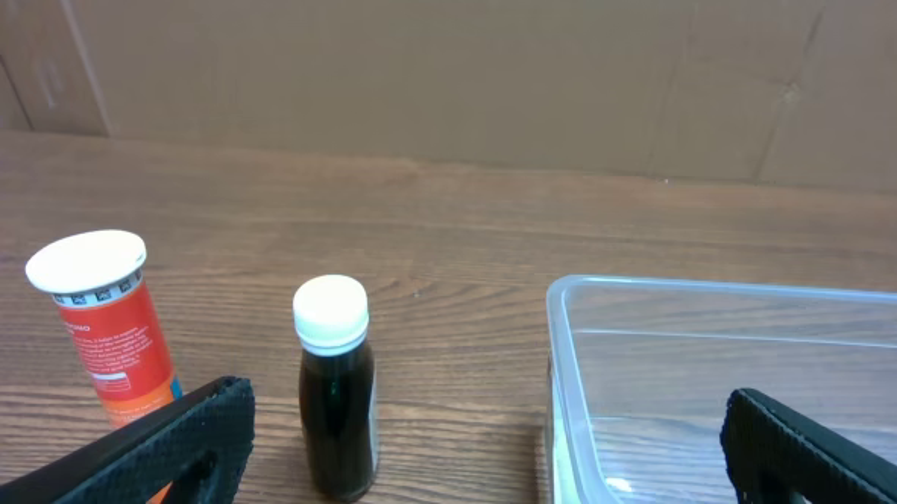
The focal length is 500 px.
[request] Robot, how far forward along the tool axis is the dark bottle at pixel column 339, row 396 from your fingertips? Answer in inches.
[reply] 3.2 inches
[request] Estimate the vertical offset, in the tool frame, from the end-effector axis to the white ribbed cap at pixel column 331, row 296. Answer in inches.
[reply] 1.5 inches down
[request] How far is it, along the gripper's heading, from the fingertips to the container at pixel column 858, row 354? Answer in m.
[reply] 0.148 meters
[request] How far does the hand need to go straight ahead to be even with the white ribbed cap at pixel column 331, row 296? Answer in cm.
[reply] 9.7 centimeters
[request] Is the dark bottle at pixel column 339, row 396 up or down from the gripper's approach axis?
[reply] down
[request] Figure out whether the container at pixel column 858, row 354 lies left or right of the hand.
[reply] right
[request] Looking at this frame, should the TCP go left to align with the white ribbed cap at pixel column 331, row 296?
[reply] yes
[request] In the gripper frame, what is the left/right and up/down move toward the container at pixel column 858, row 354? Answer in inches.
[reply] 8.3 inches right; 4.4 inches down
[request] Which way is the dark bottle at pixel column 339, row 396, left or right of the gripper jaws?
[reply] left
